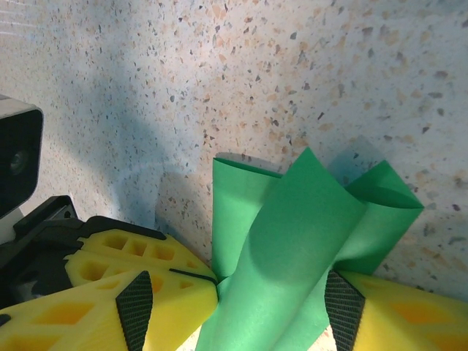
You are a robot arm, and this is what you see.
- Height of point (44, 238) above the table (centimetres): 6
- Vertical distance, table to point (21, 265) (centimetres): 7
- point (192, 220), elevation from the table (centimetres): 0
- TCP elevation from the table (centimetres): 2
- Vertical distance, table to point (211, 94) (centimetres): 0
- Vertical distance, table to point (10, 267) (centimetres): 7
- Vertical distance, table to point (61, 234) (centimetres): 5
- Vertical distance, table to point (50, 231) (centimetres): 5
